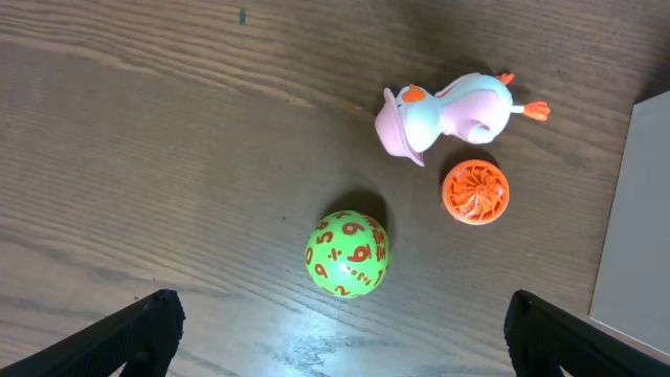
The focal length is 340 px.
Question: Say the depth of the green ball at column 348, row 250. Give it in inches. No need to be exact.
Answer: It's 9 in away.

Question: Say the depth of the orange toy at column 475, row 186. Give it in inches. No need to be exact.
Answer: It's 11 in away.

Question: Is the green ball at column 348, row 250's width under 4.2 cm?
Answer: no

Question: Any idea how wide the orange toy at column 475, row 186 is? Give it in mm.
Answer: Maybe 52 mm.

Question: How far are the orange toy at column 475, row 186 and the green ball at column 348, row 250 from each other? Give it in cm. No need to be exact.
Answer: 12 cm

